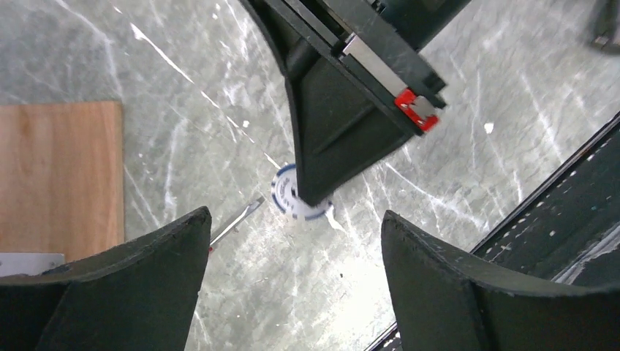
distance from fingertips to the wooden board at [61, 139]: 13.7 inches
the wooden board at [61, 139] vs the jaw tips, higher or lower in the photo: higher
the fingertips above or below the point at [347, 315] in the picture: above
